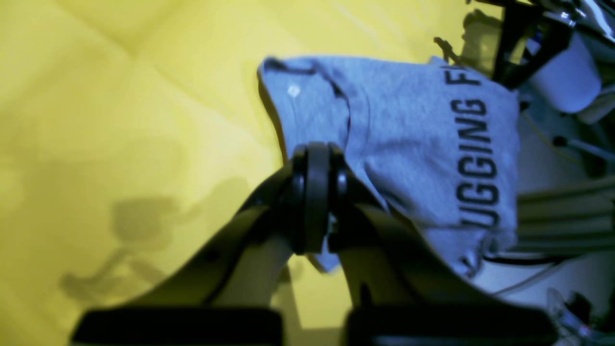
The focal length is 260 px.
Report the point-to-point distance between pixel x=387, y=101 and pixel x=72, y=163. In cm, please. Tell me briefly. Straight-line distance, pixel x=387, y=101 to pixel x=72, y=163: 29.6 cm.
In three-dimensional space, how far apart are pixel x=13, y=296 and pixel x=190, y=179, in cm? Use a full sentence. Between pixel x=13, y=296 and pixel x=190, y=179, the distance is 14.2 cm.
Roughly how far is pixel x=246, y=98 from pixel x=13, y=109 in the actual scene, in cm? Use a full sentence. Taking depth into account, pixel x=246, y=98 and pixel x=13, y=109 are 19.0 cm apart.
I'd like the distance from the camera to pixel x=72, y=163. In cm, please. Use a full sentence. Measured from the camera, pixel x=72, y=163 is 21.0 cm away.
i need the depth for pixel x=246, y=98
In cm, please. Use a full sentence. From where the picture was taken, pixel x=246, y=98 is about 26.6 cm away.
Can you tell how far pixel x=13, y=296 is from the camera, in cm? Use a full sentence. From the lens, pixel x=13, y=296 is about 17.8 cm away.
Give me the range from the camera to pixel x=387, y=101. In cm, please. Use a full sentence. From the lens, pixel x=387, y=101 is about 28.5 cm away.
